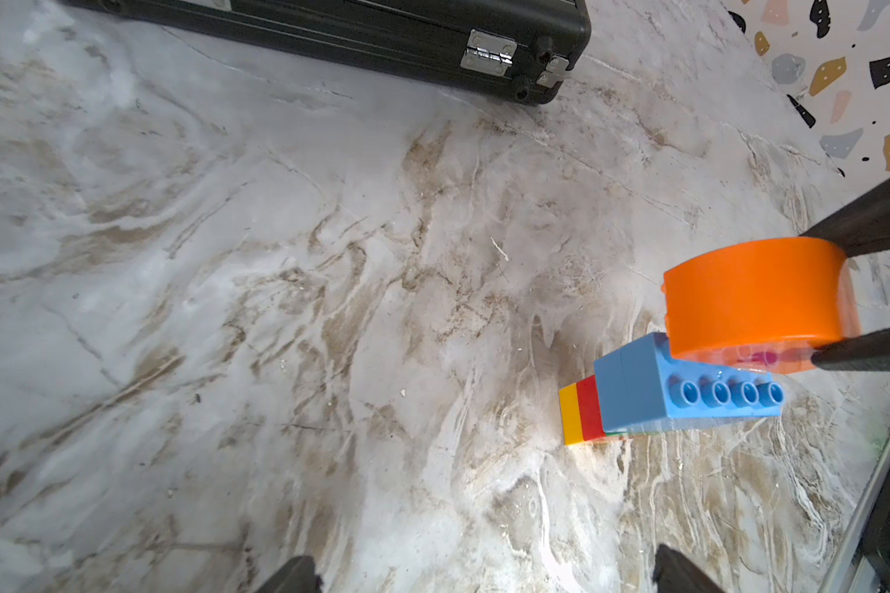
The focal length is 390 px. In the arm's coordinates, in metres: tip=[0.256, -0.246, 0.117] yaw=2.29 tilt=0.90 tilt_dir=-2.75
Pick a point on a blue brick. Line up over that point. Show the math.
Blue brick: at (658, 393)
Where the gripper would land: (404, 543)
Gap right in the image ~ 0.073 m
Gap up in the image ~ 0.050 m
Image right, in the arm's axes = (cos(yaw), sin(yaw)) = (cos(2.29), sin(2.29)) = (-0.659, 0.752)
Image up, in the arm's axes = (-sin(yaw), cos(yaw)) = (-0.752, -0.659)
Move = gap right * image right + gap up * image up = 0.073 * (-0.659, 0.752) + 0.050 * (-0.752, -0.659) = (-0.086, 0.022) m
New position = tip + move = (0.256, -0.246) + (-0.086, 0.022) = (0.170, -0.224) m
Distance to move = sqrt((-0.086)**2 + 0.022**2) = 0.089 m
Lined up before the move (within 0.02 m)? 0.089 >= 0.02, so no
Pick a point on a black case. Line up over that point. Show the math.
Black case: at (437, 34)
Where the gripper would land: (404, 543)
Gap right in the image ~ -0.008 m, after correcting for the viewing angle (in raw pixels, the point is right of the landing spot)
Gap up in the image ~ 0.266 m
Image right, in the arm's axes = (cos(yaw), sin(yaw)) = (cos(2.29), sin(2.29)) = (-0.659, 0.752)
Image up, in the arm's axes = (-sin(yaw), cos(yaw)) = (-0.752, -0.659)
Move = gap right * image right + gap up * image up = -0.008 * (-0.659, 0.752) + 0.266 * (-0.752, -0.659) = (-0.195, -0.181) m
New position = tip + move = (0.256, -0.246) + (-0.195, -0.181) = (0.061, -0.427) m
Distance to move = sqrt((-0.195)**2 + (-0.181)**2) = 0.266 m
Lined up before the move (within 0.02 m)? 0.266 >= 0.02, so no
